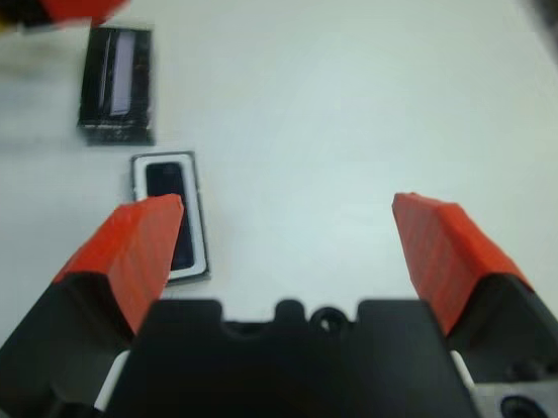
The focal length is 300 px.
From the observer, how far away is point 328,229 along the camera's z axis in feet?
0.918

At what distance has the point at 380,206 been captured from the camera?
30.3 centimetres

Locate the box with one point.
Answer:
(188,195)

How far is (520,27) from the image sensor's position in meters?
0.524

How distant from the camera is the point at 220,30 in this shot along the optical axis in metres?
0.352

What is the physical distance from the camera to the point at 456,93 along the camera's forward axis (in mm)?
402

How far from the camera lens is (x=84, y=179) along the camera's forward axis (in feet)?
0.822

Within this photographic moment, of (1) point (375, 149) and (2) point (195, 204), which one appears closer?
(2) point (195, 204)

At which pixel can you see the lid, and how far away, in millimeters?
(118,84), 265 millimeters

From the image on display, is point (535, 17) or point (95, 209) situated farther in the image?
point (535, 17)

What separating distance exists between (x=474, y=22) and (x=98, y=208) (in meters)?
0.593

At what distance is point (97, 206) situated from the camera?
9.61 inches

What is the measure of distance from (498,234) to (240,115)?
0.304 m

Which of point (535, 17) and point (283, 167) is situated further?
point (535, 17)

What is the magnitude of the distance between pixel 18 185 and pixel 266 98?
231mm

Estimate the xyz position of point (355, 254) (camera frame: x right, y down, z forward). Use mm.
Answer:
(71, 43, 275)

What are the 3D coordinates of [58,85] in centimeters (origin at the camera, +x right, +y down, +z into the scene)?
(-19.8, -11.1, 28.0)

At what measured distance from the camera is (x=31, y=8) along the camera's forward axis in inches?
8.11

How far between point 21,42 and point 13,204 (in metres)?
0.167
